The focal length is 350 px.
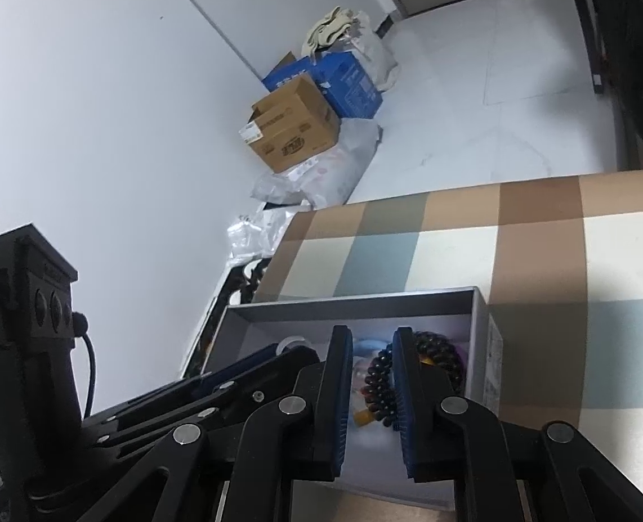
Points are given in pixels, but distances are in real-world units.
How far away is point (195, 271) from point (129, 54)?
0.732m

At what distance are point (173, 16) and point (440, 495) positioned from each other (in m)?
1.361

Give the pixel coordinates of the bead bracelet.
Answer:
[384, 379]

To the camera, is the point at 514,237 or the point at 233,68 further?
the point at 233,68

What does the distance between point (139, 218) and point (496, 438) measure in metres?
1.046

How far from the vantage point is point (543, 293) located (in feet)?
0.573

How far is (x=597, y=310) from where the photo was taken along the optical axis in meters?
0.146

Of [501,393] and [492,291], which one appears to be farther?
[492,291]

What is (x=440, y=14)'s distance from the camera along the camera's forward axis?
65.28 inches

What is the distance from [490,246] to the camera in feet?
0.712

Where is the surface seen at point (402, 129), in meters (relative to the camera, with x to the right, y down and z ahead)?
(0.277, -0.467, 1.140)

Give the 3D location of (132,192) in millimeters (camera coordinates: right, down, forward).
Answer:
(-560, -192, 897)

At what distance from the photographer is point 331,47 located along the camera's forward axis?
3.909ft

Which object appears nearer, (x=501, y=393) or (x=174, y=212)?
(x=501, y=393)

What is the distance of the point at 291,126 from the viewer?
1038mm

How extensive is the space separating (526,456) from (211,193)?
1143 millimetres

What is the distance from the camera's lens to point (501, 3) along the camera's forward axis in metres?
1.338

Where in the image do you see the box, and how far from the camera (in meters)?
(351, 300), 0.184 meters

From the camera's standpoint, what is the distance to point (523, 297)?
182 millimetres
